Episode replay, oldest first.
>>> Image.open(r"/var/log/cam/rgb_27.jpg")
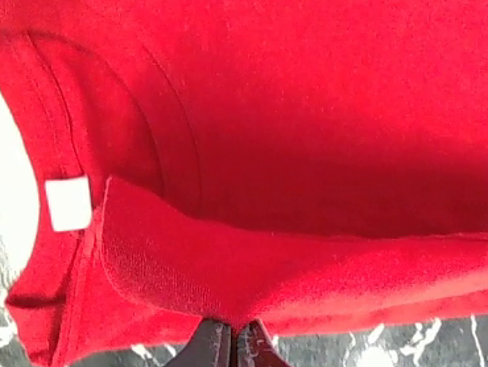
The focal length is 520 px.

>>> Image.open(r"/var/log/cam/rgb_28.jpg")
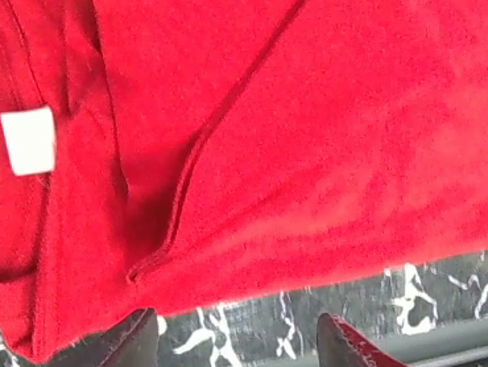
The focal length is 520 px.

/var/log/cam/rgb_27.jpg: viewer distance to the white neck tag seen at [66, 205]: 10 in
